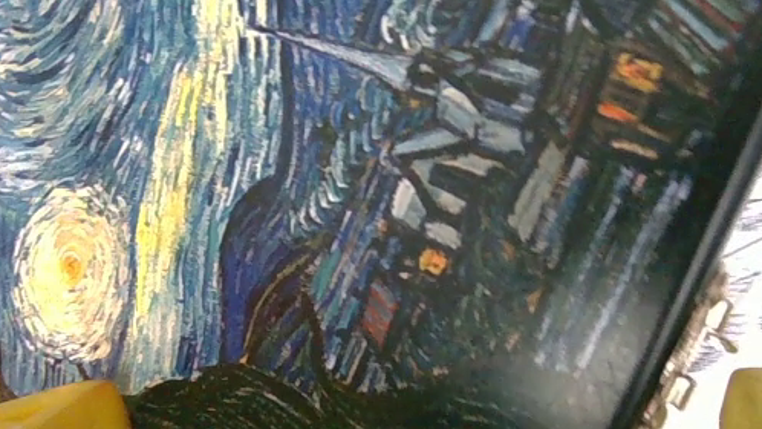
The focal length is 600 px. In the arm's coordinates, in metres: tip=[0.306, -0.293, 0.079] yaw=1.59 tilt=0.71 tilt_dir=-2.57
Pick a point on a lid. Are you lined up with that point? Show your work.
Lid: at (375, 126)
Going straight down, the gripper lands at: (422, 406)
Gap right in the picture: about 0.004 m
Gap up in the picture: about 0.040 m
Picture right, in the arm's axes = (cos(yaw), sin(yaw)) = (cos(1.59), sin(1.59)) = (-0.019, 1.000)
Picture up, in the arm's axes = (-sin(yaw), cos(yaw)) = (-1.000, -0.019)
Move = gap right * picture right + gap up * picture up = 0.004 * (-0.019, 1.000) + 0.040 * (-1.000, -0.019) = (-0.040, 0.003) m
Target = tip + move = (0.306, -0.293) + (-0.040, 0.003) = (0.266, -0.290) m
Distance to move = sqrt((-0.040)^2 + 0.003^2) = 0.040 m
Lined up (within 0.02 m)? 0.040 >= 0.02, so no
